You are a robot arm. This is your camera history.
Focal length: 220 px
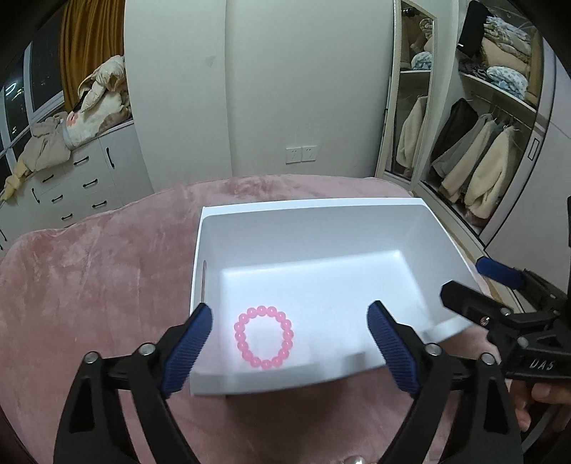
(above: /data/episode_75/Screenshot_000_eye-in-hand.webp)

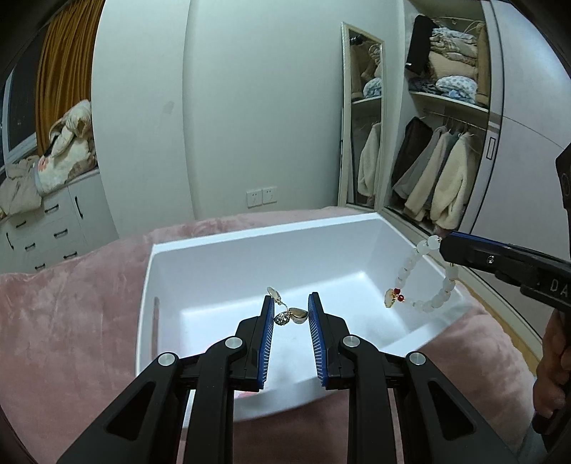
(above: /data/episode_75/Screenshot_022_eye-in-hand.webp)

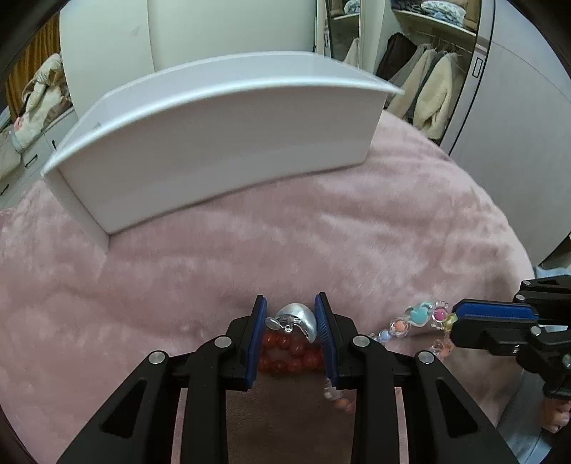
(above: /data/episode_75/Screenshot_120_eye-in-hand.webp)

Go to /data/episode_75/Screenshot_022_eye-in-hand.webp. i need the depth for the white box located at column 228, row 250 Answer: Looks like 228 mm.
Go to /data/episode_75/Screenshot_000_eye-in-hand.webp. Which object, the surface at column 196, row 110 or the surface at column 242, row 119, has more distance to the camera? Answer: The surface at column 242, row 119, by depth.
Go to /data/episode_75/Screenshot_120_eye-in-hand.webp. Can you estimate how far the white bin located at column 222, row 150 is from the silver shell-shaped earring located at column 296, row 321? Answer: Around 125 mm.
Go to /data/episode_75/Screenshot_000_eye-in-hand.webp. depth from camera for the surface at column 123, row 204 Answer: Looks like 1116 mm.
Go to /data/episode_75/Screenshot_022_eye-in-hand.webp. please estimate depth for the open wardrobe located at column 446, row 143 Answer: 1112 mm or so.
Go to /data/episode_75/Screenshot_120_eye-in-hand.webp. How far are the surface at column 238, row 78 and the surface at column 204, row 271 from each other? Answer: The distance is about 244 mm.
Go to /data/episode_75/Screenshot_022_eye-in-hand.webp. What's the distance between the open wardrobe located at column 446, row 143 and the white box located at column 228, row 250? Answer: I get 1646 mm.
